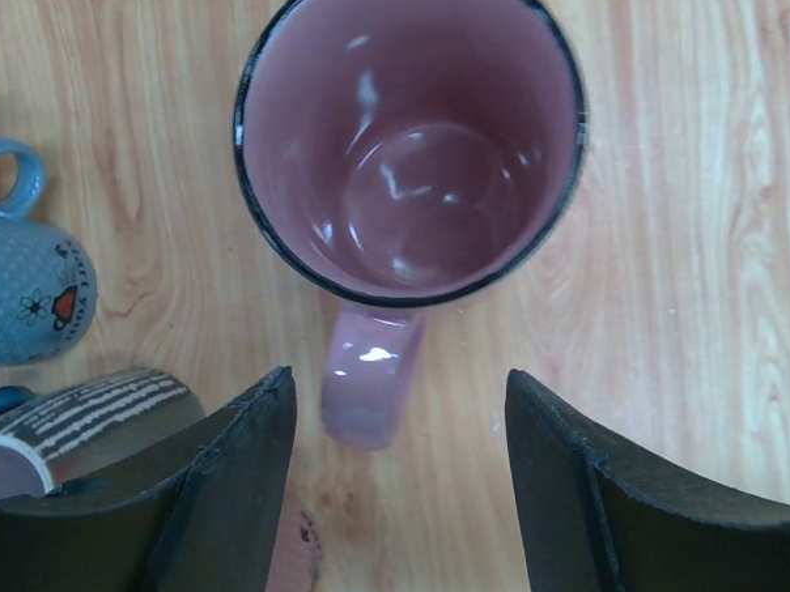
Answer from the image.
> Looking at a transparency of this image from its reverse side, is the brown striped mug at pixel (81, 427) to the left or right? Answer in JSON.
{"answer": "right"}
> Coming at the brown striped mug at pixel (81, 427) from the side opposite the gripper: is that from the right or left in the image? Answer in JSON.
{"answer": "left"}
